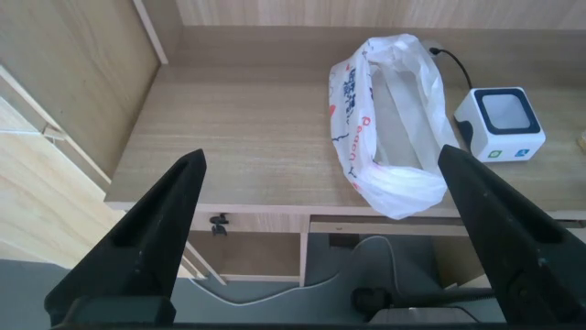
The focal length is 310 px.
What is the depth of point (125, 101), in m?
0.534
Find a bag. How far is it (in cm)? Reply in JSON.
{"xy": [391, 128], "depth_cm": 52.3}
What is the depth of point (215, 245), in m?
0.910
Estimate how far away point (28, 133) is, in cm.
39.0
